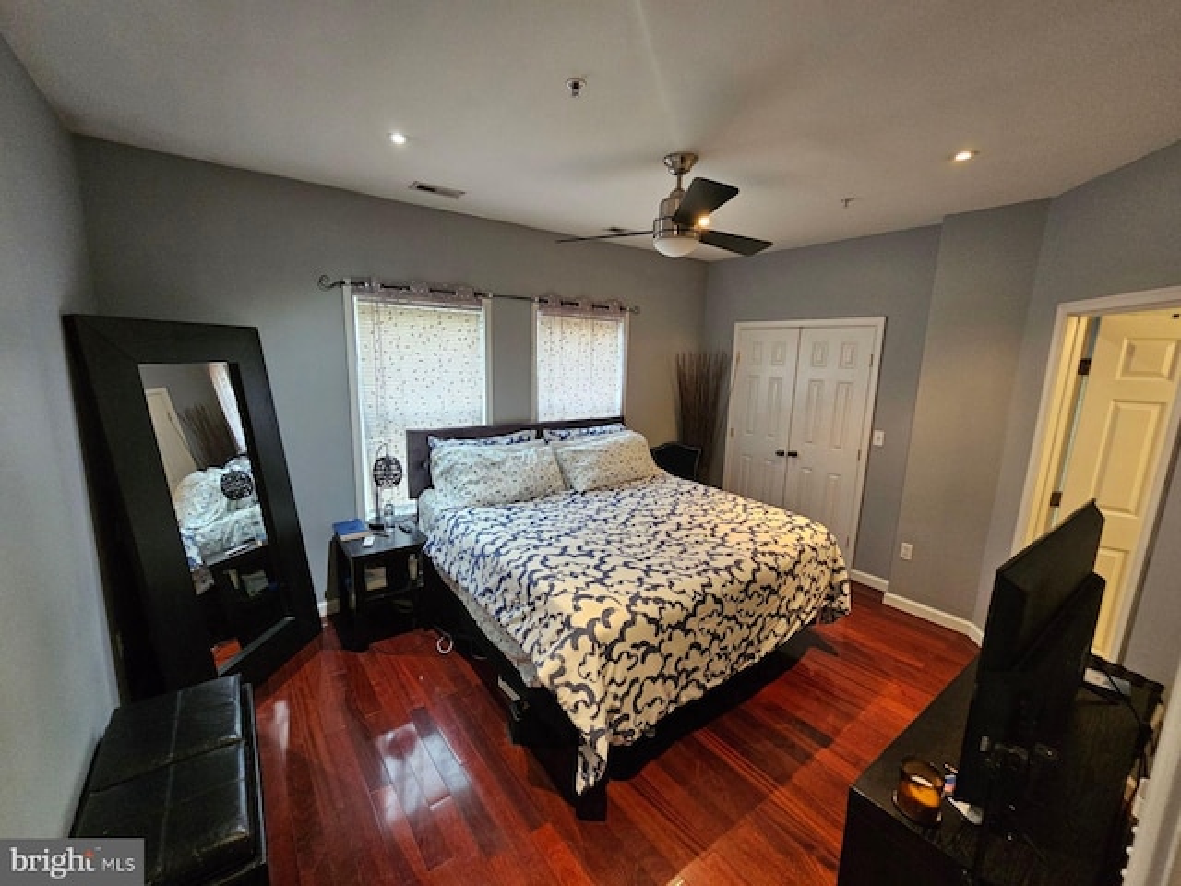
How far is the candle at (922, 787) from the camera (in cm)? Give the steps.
Endpoints: (919, 758), (919, 825)
True span ≈ 14.6 cm
Apparent span = 825 - 758 = 67 px
Focal length ≈ 480 px
Distance = focal length · true span / apparent span = 480 · 14.6 / 67 = 104.6 cm
